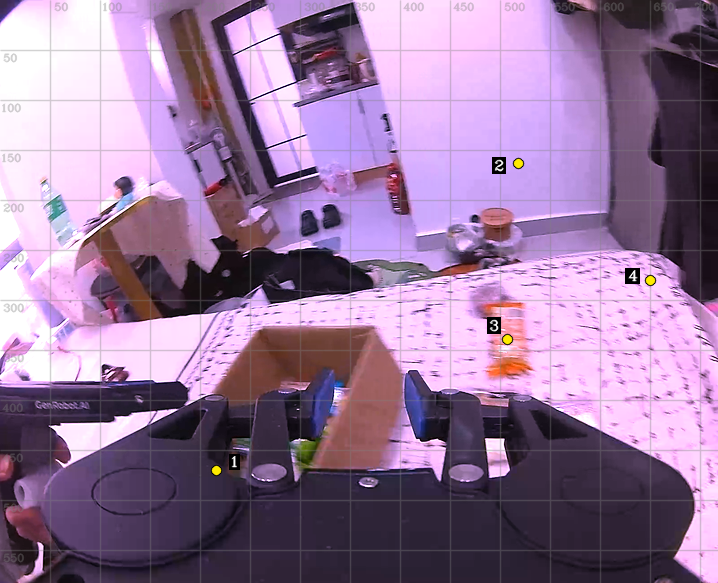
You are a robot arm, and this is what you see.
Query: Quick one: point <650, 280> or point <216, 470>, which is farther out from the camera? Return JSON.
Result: {"estimate": "point <650, 280>"}
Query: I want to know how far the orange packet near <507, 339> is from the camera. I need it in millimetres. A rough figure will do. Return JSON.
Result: {"estimate_mm": 338}
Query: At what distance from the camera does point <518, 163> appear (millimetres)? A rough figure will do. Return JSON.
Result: {"estimate_mm": 1220}
